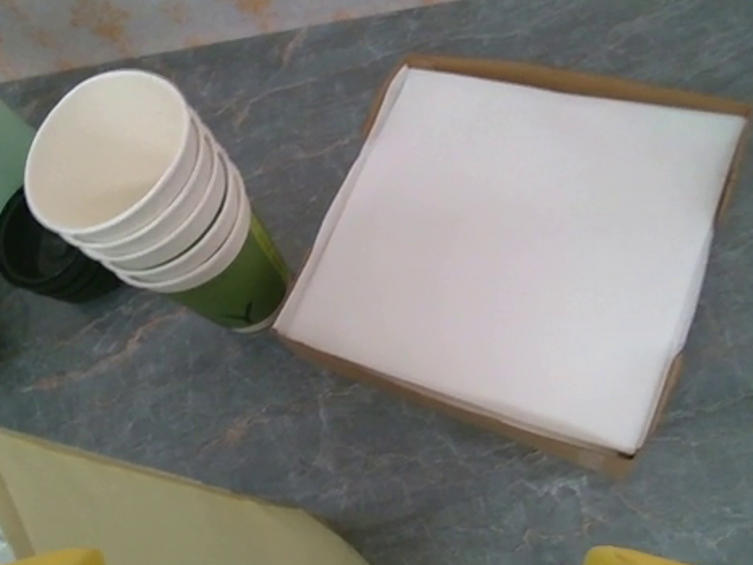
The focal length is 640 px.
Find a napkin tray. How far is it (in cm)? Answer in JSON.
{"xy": [520, 256], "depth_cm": 35.5}
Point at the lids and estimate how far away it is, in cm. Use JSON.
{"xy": [42, 263], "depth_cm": 47.0}
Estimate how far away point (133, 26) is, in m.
0.559
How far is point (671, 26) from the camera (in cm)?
42.9
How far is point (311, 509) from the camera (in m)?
0.386
